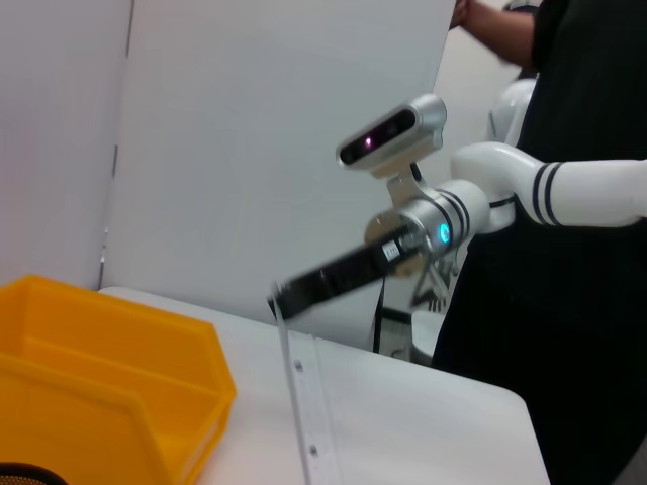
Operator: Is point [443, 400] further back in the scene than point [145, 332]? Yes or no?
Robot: yes
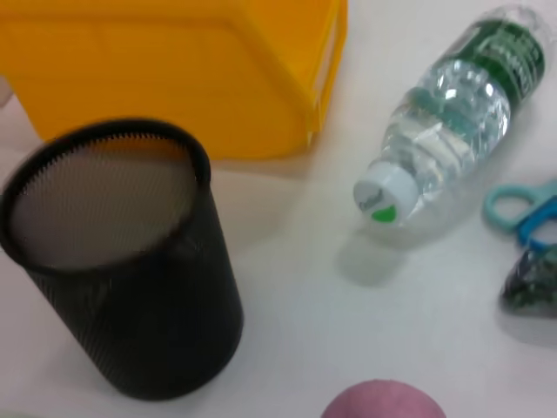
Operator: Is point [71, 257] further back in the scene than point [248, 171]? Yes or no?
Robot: no
